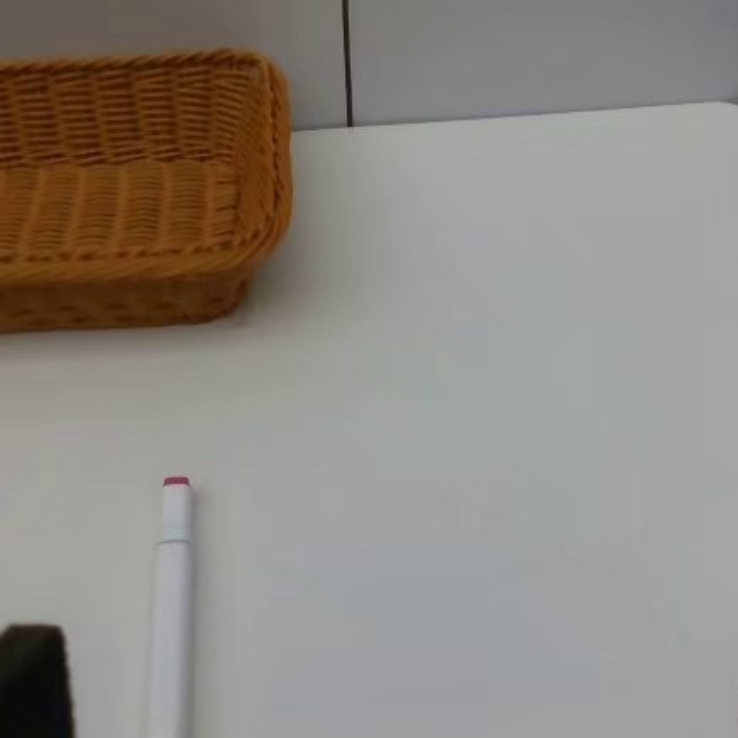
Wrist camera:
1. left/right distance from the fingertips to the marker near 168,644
Left 8.6 cm.
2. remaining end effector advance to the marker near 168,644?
24.2 cm.
